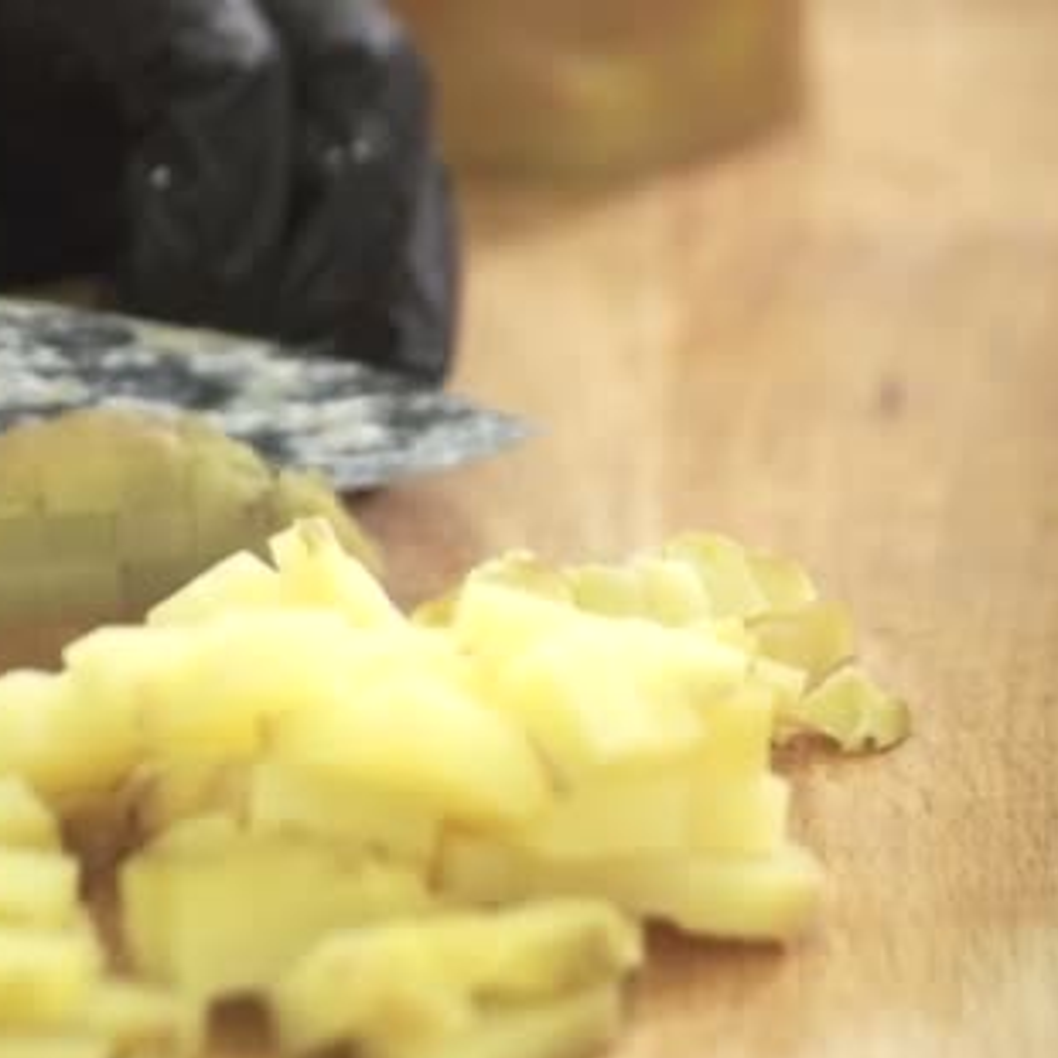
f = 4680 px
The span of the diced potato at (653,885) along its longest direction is 5 cm.
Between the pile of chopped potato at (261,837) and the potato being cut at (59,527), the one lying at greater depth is the potato being cut.
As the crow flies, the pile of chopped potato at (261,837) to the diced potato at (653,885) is 5 cm.
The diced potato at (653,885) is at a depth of 57 cm.
